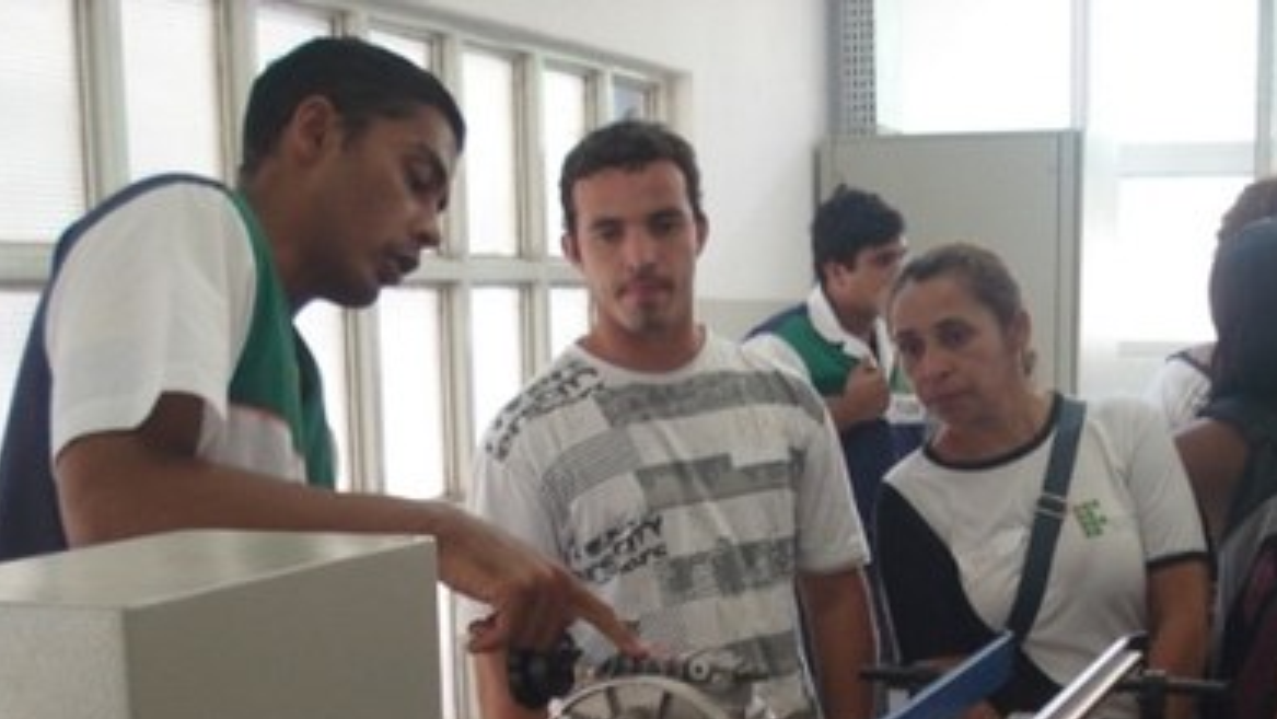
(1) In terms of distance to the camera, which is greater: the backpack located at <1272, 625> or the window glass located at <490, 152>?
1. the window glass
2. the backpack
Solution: 1.
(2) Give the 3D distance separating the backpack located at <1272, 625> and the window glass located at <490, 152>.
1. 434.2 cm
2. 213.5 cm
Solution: 2.
